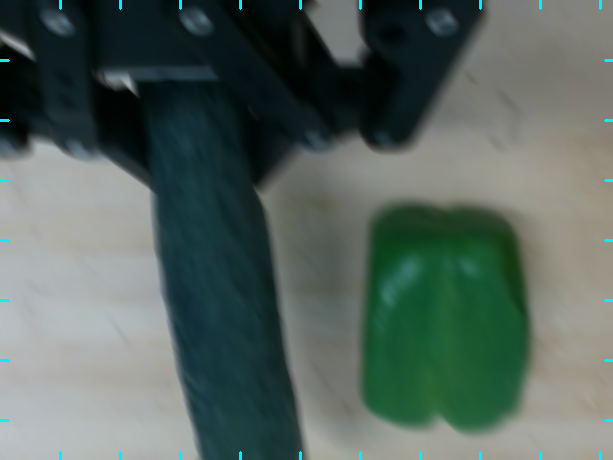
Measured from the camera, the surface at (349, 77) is 14.4 centimetres away.
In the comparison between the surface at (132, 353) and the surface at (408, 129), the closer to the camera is the surface at (408, 129).
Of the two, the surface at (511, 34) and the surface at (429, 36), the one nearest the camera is the surface at (429, 36).
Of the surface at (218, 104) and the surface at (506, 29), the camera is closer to the surface at (218, 104).
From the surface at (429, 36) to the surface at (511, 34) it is 11.9 centimetres.
